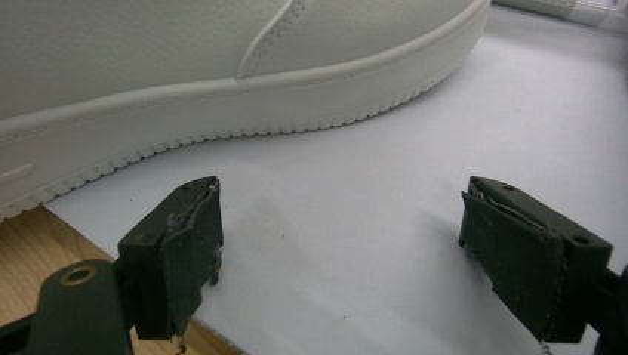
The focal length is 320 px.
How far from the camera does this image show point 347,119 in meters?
0.133

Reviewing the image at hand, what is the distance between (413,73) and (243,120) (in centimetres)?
7.0

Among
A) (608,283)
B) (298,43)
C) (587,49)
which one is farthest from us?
(587,49)

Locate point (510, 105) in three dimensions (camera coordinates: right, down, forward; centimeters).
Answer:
(8.9, -3.2, 14.4)

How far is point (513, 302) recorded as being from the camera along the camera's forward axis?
0.230 feet

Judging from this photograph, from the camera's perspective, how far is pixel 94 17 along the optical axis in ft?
0.272

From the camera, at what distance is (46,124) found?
9.6 cm

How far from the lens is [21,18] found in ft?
0.255

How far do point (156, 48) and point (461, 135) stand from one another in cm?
11.6

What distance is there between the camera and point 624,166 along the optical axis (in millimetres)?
122

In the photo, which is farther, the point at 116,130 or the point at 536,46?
the point at 536,46

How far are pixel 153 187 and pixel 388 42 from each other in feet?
0.313

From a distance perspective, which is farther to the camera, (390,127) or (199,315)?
(390,127)

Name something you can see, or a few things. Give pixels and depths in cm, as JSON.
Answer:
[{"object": "white sneaker", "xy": [222, 67], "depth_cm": 10.3}]

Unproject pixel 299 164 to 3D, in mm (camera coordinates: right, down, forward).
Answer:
(-5, -5, 123)

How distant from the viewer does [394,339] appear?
86mm

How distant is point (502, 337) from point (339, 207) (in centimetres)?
5.8

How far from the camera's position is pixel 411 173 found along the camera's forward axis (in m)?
0.120
